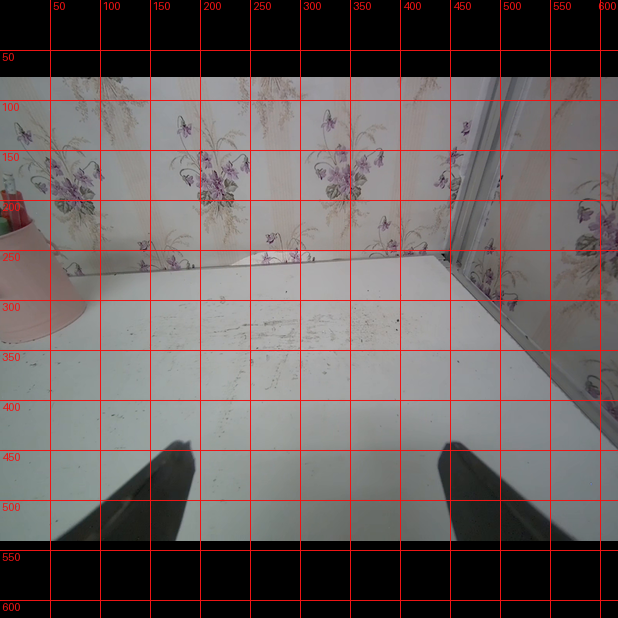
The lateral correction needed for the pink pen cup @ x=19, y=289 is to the left.
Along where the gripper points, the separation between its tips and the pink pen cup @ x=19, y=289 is 0.208 metres.
